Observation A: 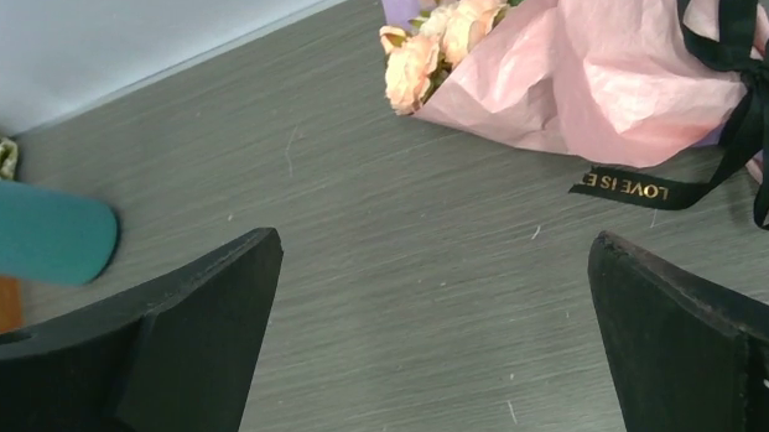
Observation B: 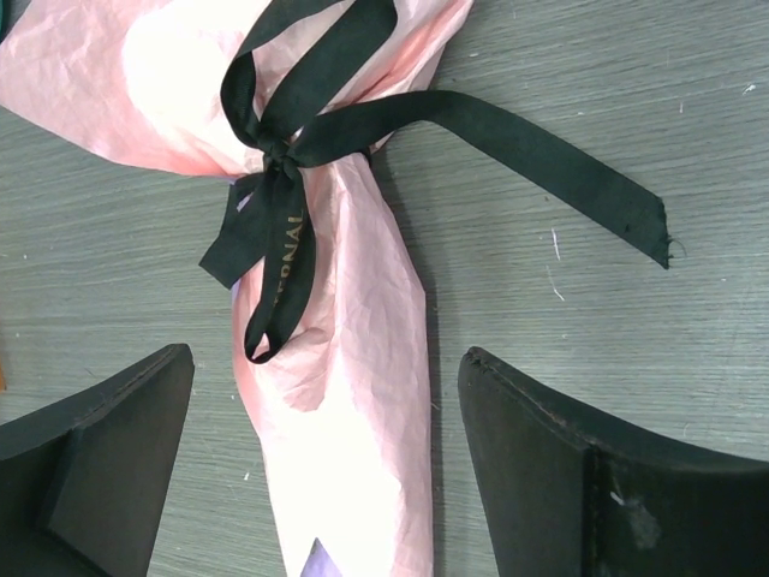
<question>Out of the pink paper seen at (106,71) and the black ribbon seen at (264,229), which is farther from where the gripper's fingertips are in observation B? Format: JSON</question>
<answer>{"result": "pink paper"}</answer>
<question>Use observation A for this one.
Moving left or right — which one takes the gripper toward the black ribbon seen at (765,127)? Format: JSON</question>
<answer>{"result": "right"}</answer>
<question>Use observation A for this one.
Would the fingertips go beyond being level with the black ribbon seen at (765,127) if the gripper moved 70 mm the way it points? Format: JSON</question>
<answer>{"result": false}</answer>
